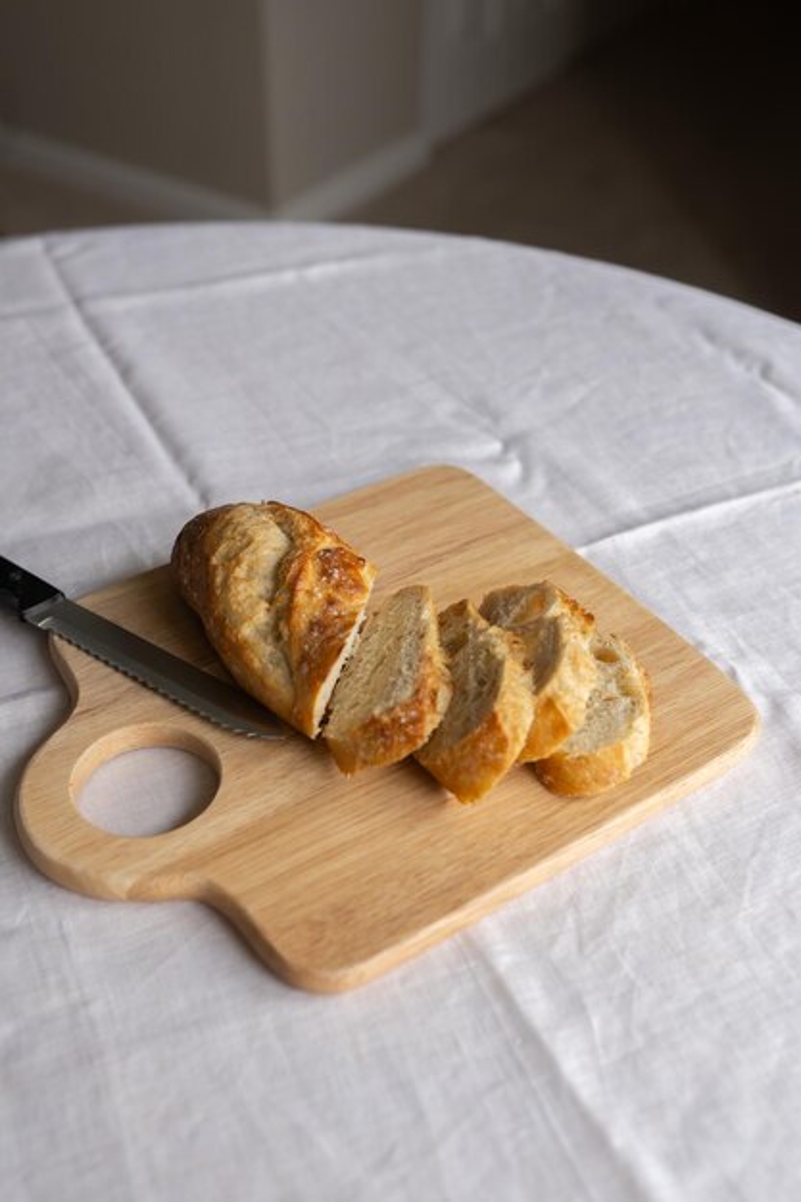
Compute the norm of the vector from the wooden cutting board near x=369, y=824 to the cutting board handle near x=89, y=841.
125 millimeters

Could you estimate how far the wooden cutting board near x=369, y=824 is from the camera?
971 millimeters

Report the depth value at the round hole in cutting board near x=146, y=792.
1005 millimeters

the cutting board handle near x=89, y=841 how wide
95 millimeters

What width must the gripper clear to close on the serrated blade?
18 millimeters

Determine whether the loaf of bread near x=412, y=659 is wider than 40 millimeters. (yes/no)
Yes

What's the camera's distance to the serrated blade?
1052 millimeters

